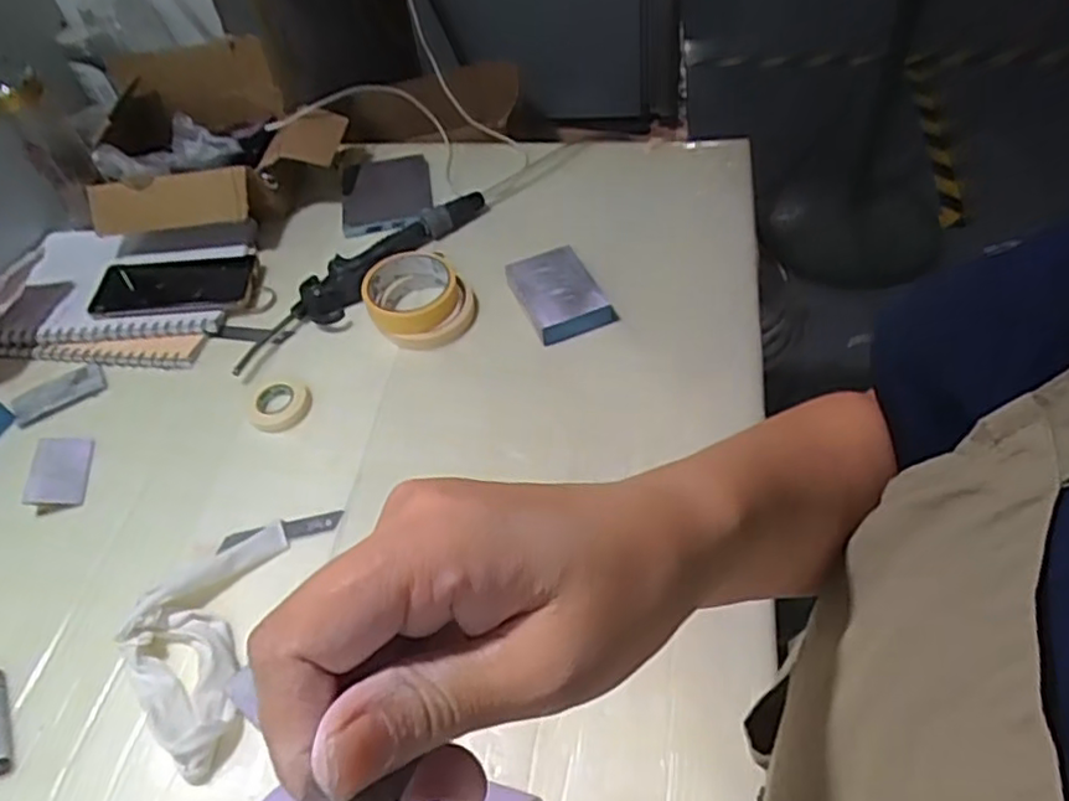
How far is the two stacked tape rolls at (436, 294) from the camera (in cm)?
71.6
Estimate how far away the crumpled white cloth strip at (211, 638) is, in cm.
53.8
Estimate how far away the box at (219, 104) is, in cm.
81.7
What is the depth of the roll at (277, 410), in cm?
67.8
